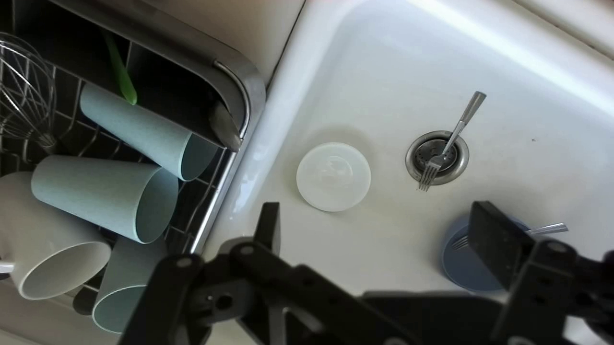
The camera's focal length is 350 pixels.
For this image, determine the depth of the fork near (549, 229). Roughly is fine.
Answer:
24 inches
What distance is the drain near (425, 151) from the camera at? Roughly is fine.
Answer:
26 inches
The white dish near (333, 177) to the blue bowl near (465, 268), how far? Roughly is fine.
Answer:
12 inches
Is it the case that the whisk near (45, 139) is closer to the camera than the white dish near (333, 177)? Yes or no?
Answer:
yes
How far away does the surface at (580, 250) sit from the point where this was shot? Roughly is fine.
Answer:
28 inches
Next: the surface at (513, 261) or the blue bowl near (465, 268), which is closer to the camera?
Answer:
the surface at (513, 261)
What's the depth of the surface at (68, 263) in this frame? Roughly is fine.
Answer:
18 inches
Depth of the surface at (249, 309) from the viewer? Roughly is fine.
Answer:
5 inches
